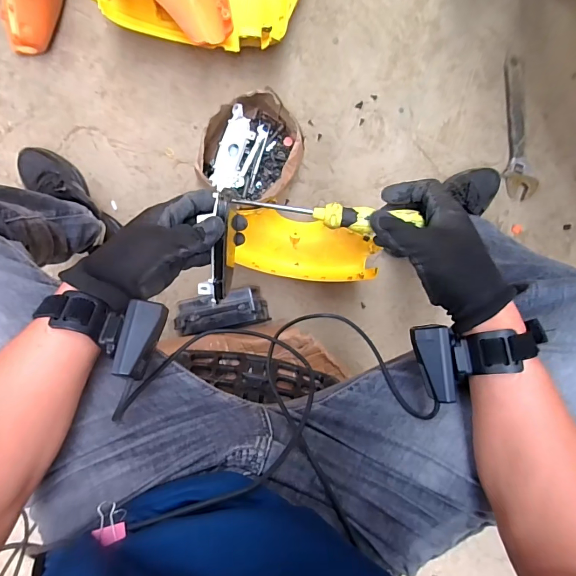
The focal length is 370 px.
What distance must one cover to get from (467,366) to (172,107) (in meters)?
0.729

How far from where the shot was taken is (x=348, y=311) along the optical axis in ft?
2.659

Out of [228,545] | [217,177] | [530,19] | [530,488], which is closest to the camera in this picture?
[228,545]

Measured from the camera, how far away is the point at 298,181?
77.7cm

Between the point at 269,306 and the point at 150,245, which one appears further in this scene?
the point at 269,306

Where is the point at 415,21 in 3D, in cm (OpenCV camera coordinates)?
(27.0, -56.3, 78.1)

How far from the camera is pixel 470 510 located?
1.147 feet

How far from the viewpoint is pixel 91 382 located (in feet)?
1.150

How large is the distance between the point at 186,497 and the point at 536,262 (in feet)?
1.525

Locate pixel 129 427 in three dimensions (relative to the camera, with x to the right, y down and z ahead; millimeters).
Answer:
(-151, 132, 350)

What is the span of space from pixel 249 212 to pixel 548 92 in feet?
2.337

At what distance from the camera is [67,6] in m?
0.728

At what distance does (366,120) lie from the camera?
0.785 m

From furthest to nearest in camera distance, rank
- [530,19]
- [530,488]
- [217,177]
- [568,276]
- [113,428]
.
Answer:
[530,19] > [217,177] > [568,276] > [113,428] > [530,488]

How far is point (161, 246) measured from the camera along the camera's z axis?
331mm

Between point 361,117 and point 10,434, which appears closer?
point 10,434

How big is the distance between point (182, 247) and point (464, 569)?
100.0 cm

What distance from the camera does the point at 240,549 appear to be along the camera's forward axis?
0.841 feet

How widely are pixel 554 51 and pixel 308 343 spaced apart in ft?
2.768

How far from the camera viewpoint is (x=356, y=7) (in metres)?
0.770

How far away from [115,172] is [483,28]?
2.765ft

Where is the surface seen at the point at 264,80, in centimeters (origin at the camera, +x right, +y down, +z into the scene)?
(-5.0, -42.9, 76.4)
